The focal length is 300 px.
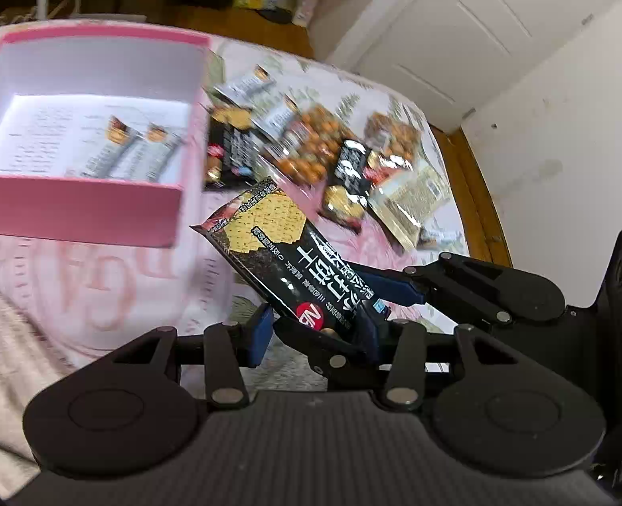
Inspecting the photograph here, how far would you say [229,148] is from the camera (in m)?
0.323

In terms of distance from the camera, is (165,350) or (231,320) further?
(231,320)

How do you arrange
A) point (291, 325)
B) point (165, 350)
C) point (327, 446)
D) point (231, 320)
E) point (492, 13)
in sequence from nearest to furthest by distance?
point (327, 446)
point (165, 350)
point (291, 325)
point (231, 320)
point (492, 13)

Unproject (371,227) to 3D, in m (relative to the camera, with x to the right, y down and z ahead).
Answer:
(0.083, -0.034, 0.402)

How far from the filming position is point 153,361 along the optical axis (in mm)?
74

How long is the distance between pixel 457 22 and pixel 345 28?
0.545 meters

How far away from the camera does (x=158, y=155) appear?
0.946 feet

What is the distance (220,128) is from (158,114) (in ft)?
0.284

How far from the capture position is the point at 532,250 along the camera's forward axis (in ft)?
4.108

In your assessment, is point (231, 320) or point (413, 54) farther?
point (413, 54)

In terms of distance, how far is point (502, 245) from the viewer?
141.2 cm

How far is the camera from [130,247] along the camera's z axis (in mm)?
249

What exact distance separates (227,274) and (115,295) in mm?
113

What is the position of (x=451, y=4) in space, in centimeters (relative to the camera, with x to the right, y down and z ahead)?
(62.8, -109.2, 86.1)

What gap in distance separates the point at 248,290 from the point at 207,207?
0.101 meters

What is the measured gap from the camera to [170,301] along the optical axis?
250mm

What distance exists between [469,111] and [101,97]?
6.233 ft

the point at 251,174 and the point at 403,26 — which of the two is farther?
the point at 403,26

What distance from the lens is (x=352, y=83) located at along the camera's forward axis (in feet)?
1.748

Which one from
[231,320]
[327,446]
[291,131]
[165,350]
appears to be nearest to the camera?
[327,446]

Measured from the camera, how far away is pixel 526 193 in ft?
4.210

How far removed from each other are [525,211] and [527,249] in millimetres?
209

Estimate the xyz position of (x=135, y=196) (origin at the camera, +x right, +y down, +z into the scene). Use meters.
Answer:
(-0.122, -0.038, 0.179)
